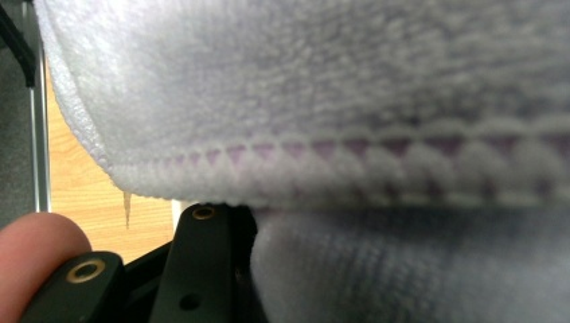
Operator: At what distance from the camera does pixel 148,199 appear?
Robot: ~25.8 cm
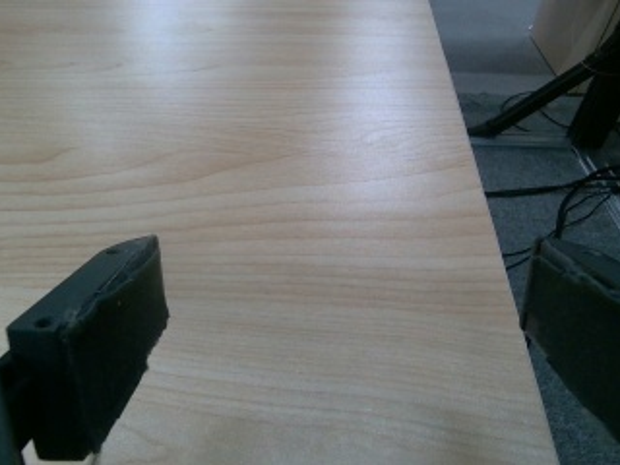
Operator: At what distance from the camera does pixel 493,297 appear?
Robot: ~14.4 cm
